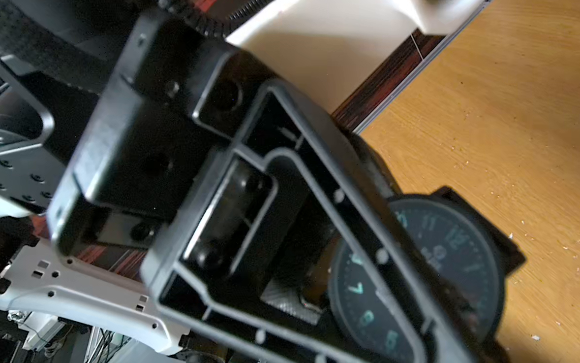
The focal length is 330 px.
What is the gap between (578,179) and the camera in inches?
13.88

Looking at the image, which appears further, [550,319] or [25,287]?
[25,287]

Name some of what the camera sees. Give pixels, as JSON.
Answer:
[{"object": "watch", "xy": [474, 259]}]

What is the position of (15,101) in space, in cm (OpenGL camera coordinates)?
(-12.5, 3.4, -16.3)

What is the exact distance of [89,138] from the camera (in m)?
0.09

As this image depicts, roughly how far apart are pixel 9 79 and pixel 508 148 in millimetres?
505

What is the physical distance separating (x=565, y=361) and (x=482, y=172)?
230mm

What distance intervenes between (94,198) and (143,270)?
2.8cm

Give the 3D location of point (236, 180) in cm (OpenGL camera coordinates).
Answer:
(-1.4, 0.0, -9.2)

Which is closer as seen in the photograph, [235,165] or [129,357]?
[235,165]

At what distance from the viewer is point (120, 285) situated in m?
0.40

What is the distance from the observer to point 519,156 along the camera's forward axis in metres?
0.41

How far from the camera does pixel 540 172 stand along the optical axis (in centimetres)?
38.4

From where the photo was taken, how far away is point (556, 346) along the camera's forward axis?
0.29 meters

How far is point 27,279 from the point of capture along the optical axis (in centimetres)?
34.4

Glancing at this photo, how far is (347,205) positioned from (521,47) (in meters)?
0.60

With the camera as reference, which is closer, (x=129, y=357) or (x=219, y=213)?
(x=219, y=213)

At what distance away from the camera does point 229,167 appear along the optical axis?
9.1 centimetres
